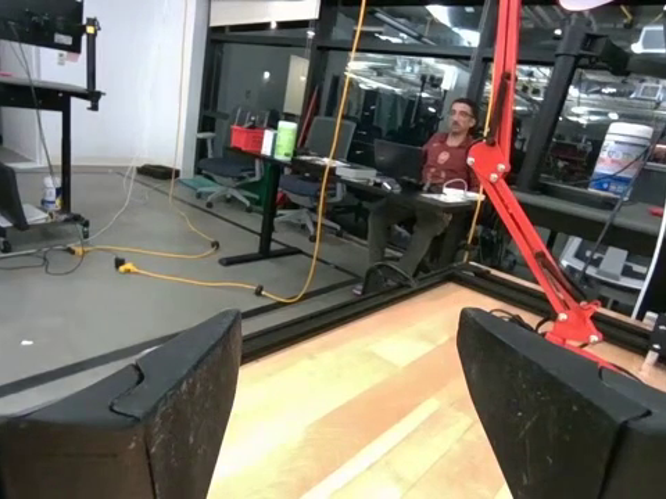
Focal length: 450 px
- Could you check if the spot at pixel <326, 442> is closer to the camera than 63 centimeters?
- Yes
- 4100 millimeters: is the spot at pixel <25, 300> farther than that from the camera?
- No
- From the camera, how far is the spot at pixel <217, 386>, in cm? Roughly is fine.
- 9 centimeters
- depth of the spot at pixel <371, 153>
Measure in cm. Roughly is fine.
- 319 centimeters
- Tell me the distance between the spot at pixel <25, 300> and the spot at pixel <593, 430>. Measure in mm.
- 2384 millimeters
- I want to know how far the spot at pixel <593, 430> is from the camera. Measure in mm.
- 64 millimeters
